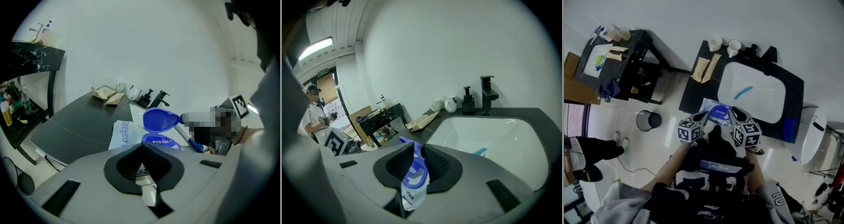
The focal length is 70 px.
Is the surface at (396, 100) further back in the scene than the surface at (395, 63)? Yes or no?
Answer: yes
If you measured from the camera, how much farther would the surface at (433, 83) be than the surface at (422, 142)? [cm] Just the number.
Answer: 19.2
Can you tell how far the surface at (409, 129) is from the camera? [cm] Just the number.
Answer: 35.3
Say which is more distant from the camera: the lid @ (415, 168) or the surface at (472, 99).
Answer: surface at (472, 99)
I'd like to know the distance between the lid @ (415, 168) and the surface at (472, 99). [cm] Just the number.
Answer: 38.3
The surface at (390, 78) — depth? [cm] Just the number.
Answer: 70.7
